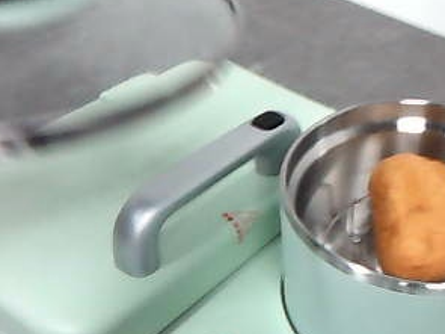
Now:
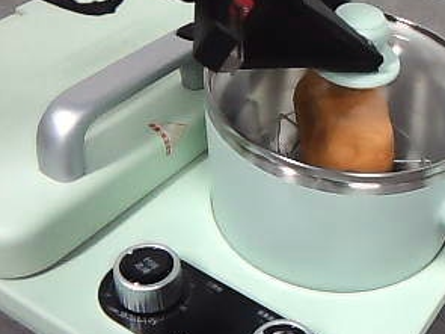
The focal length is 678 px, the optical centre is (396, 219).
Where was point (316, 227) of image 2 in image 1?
[387, 327]
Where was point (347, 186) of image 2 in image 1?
[421, 287]
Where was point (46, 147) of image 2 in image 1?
[122, 243]
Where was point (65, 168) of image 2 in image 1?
[140, 264]
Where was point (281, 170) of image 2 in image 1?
[353, 269]
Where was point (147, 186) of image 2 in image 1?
[218, 276]
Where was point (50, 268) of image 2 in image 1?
out of view
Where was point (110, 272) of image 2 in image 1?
out of view
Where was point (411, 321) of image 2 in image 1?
out of view
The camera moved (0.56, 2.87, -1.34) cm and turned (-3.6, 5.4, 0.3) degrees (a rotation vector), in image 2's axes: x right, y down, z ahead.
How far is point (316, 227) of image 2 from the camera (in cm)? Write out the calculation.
In image 1: (387, 327)
Lens distortion: small
Without the rotation = (387, 327) rotated by (3.6, -5.4, -0.3) degrees = (324, 284)
Parallax in y = 284 - 227 = 57 px
Pixels from centre = 284 - 219 = 65 px
Depth = (focal length × move down - pixels from centre × move ahead) / parallax = (678 × 2.87 - 65 × (-1.34)) / 57 = (1945.86 - (-87.1)) / 57 = 2032.96 / 57 = 35.7 cm
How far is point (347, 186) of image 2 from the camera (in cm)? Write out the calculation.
In image 1: (421, 287)
Lens distortion: small
Without the rotation = (421, 287) rotated by (3.6, -5.4, -0.3) degrees = (357, 244)
Parallax in y = 244 - 186 = 58 px
Pixels from centre = 244 - 219 = 25 px
Depth = (focal length × move down - pixels from centre × move ahead) / parallax = (678 × 2.87 - 25 × (-1.34)) / 58 = (1945.86 - (-33.5)) / 58 = 1979.36 / 58 = 34.1 cm
